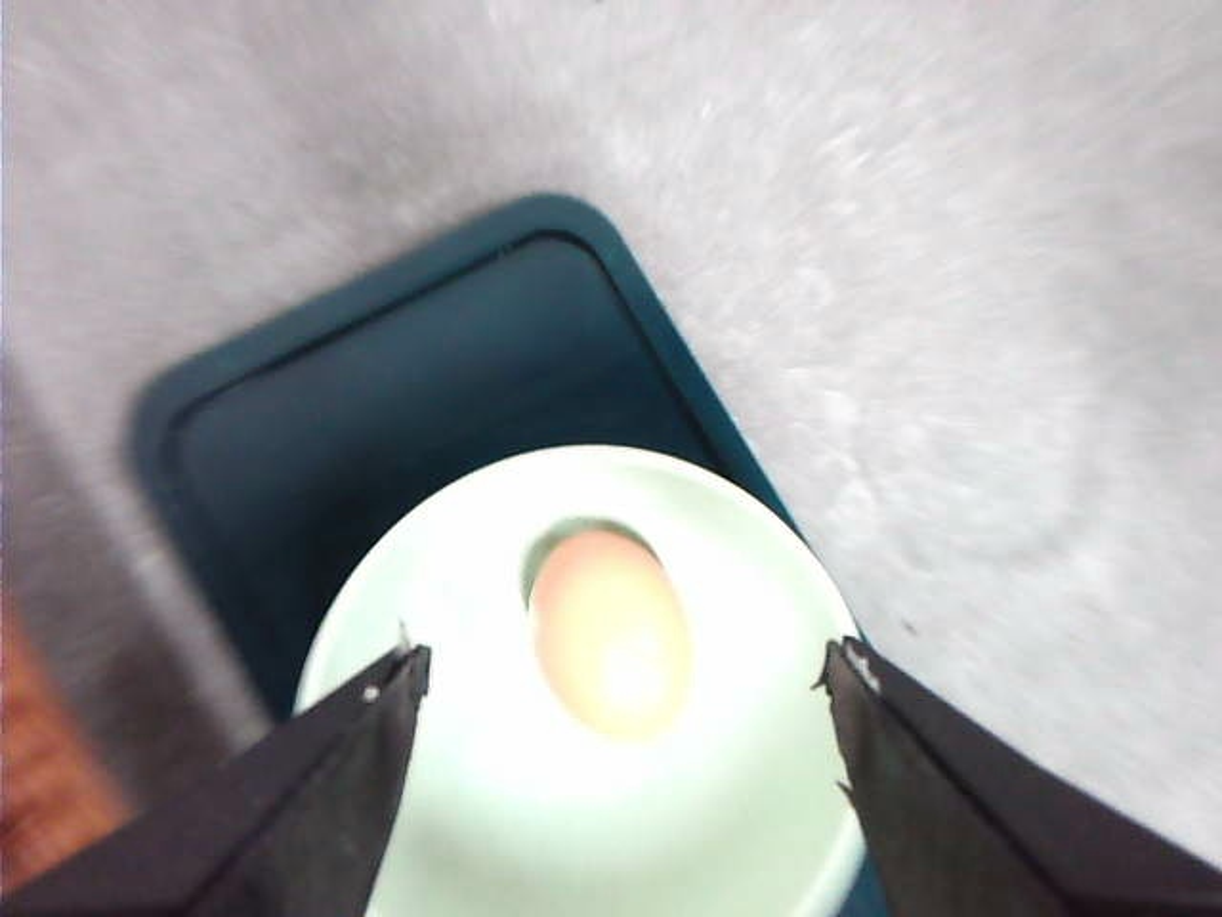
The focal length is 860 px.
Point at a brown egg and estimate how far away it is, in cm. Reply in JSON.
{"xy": [613, 644], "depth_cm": 24.2}
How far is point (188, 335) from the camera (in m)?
0.273
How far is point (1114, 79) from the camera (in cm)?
32.8
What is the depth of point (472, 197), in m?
0.292
